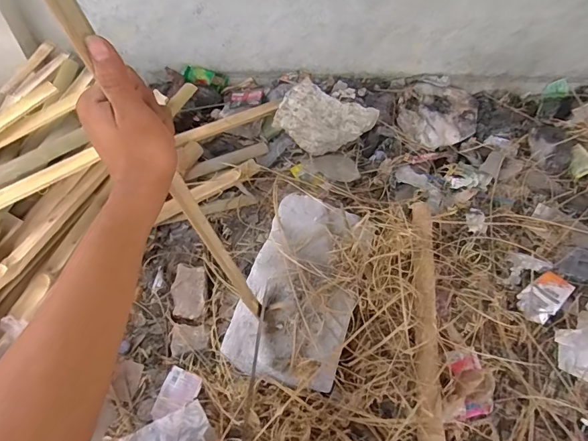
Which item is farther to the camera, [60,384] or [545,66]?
[545,66]

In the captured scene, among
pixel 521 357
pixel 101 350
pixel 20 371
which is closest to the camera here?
pixel 20 371

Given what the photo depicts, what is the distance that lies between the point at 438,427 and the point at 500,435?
0.130 m

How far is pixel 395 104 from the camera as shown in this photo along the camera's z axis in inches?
42.75

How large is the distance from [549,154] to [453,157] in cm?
23.1

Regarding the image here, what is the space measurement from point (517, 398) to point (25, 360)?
0.769m

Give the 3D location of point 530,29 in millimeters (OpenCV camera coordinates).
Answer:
(593, -480, 1041)

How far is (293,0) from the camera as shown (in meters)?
0.969

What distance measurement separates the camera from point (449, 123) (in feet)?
3.570

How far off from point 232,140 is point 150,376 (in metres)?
0.597

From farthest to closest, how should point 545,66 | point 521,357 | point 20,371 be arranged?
point 545,66
point 521,357
point 20,371

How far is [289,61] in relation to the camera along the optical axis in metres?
1.096

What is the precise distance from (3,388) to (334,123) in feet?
2.854

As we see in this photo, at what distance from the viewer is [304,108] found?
3.285ft

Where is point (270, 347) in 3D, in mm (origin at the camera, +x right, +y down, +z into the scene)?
(-39, 213, 694)

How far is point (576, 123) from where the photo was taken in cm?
110.8

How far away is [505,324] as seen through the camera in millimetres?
788

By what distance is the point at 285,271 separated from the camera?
75.2cm

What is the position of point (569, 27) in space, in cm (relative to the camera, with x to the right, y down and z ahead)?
(68.7, -48.0, 103.4)

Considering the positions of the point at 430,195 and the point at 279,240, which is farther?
the point at 430,195

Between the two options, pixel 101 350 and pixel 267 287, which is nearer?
pixel 101 350

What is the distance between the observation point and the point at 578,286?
852mm

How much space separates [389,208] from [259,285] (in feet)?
1.073
